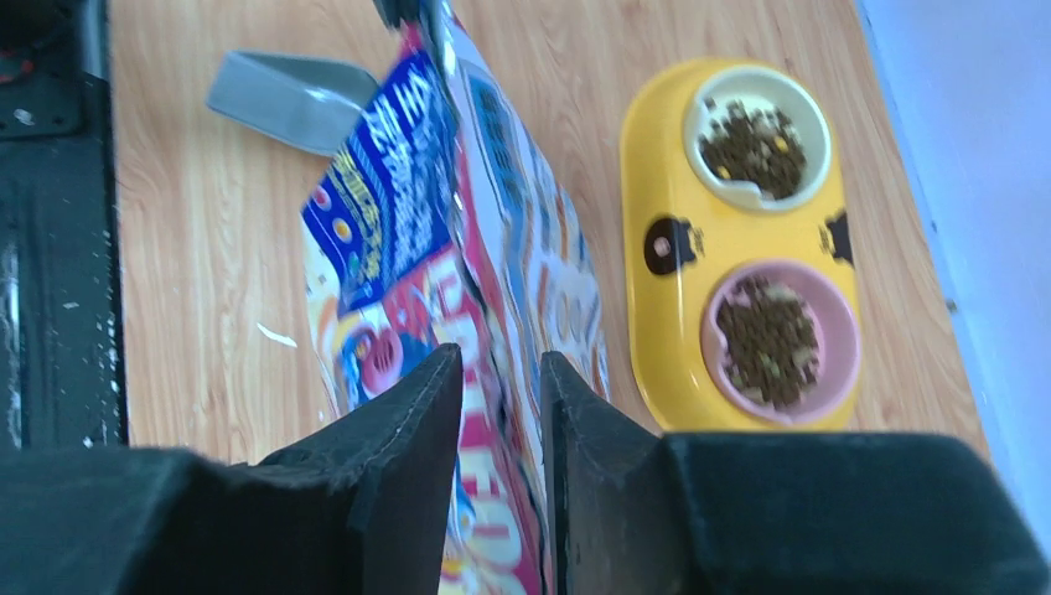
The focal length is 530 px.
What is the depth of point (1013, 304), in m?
0.466
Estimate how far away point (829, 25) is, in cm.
53.8
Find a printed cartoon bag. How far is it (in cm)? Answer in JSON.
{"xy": [443, 265], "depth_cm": 19.5}
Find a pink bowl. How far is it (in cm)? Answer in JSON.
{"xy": [837, 331], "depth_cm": 43.1}
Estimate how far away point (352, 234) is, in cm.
27.7
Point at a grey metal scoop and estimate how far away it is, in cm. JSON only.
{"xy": [296, 98], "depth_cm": 43.6}
